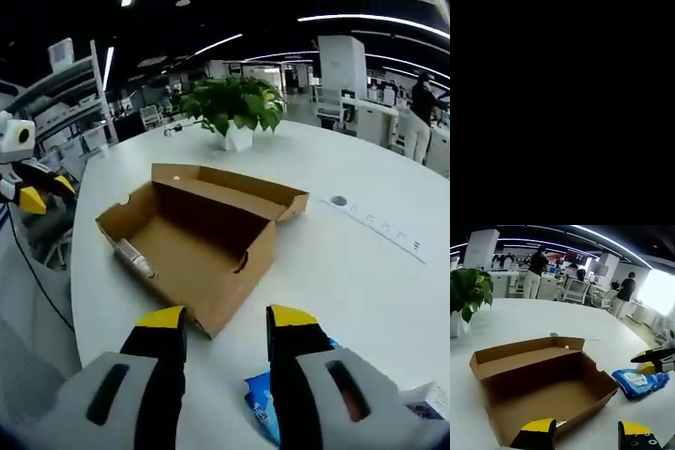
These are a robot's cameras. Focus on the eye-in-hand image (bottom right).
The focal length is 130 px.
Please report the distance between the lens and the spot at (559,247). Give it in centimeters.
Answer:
Estimated at 525.1 centimeters.
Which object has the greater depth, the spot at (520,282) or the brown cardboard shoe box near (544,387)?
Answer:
The spot at (520,282) is farther.
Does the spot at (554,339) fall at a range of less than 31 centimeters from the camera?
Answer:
no
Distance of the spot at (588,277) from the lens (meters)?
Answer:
3.384 meters or so.
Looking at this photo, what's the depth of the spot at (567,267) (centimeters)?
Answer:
Its depth is about 306.6 centimeters.
